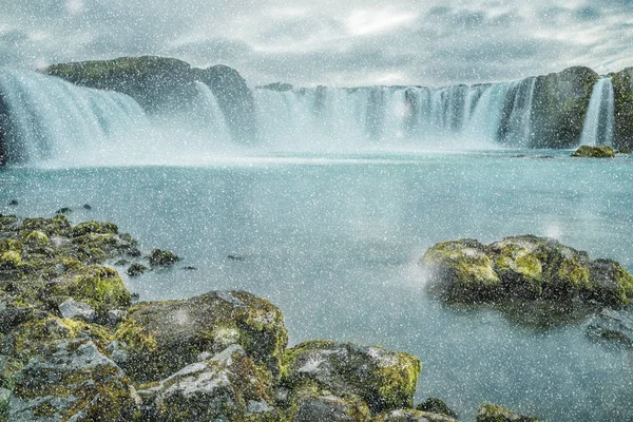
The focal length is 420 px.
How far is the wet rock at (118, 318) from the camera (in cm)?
652.7
